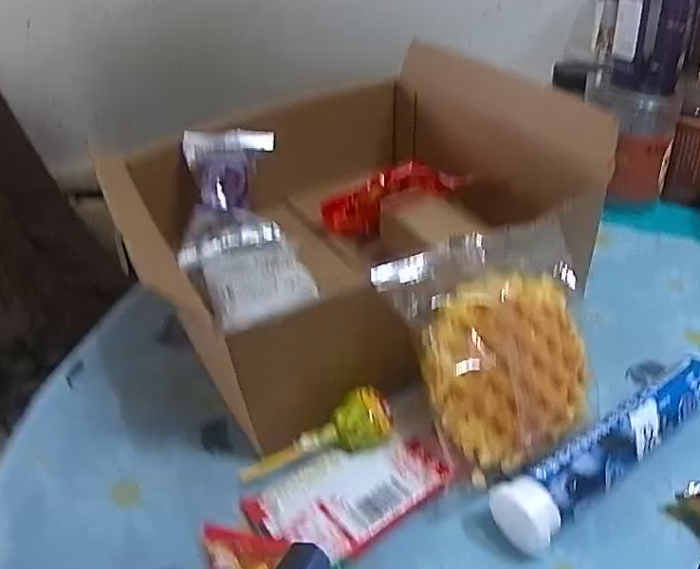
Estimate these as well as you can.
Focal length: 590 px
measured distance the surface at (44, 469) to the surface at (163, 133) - 68.2 cm
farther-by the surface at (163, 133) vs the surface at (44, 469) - 58.7 cm
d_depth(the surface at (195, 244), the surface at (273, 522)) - 10.1 cm
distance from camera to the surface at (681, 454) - 24.4 cm
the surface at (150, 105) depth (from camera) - 83.4 cm
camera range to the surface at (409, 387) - 29.3 cm
